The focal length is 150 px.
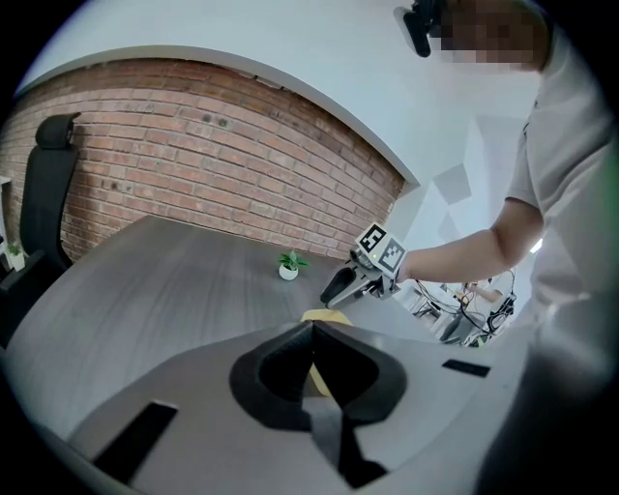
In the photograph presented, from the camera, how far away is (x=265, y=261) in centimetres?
53.8

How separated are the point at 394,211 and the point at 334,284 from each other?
86.4 centimetres

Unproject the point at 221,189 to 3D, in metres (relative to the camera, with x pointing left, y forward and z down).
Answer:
(0.371, 0.534, -0.253)

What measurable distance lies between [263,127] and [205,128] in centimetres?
23.7

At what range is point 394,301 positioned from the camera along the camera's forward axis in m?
0.67

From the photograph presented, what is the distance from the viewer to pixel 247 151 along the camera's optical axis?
0.51 m

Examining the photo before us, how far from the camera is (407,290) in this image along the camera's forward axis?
4.651ft

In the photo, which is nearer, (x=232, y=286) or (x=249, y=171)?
(x=232, y=286)

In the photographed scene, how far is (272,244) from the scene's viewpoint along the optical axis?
721 mm

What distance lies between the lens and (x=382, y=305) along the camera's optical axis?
1.924ft

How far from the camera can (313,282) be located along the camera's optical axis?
1.771 feet

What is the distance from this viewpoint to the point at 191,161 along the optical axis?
1.446 feet

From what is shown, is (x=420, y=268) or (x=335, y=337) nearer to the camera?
(x=335, y=337)

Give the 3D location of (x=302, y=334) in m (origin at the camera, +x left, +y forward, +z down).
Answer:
(0.005, 0.091, 0.059)

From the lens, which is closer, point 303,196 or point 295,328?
point 295,328

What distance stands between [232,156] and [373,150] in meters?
0.73

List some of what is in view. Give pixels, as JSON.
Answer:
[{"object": "black office chair", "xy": [44, 194]}, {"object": "yellow container", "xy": [328, 316]}]

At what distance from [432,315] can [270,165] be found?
10.366 feet
